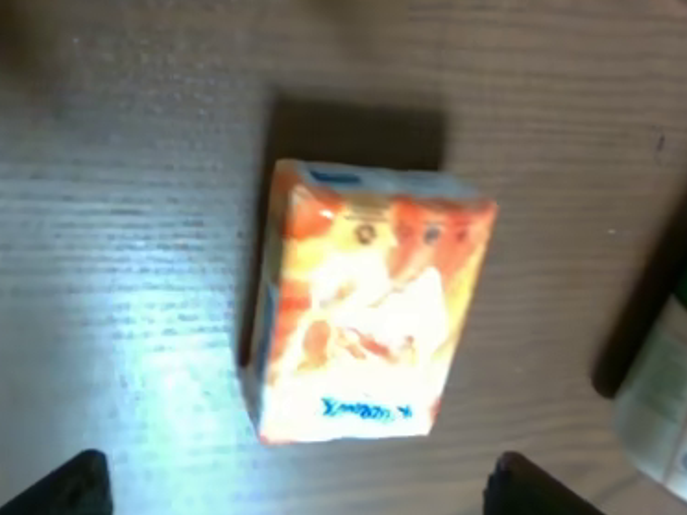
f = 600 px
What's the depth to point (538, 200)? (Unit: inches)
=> 7.6 in.
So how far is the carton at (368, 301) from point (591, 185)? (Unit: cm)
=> 9.3 cm.
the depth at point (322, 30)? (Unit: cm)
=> 14.4 cm.
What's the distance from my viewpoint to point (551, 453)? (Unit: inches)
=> 10.1 in.
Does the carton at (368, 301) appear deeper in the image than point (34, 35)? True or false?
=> True.
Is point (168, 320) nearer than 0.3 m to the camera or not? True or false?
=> True.
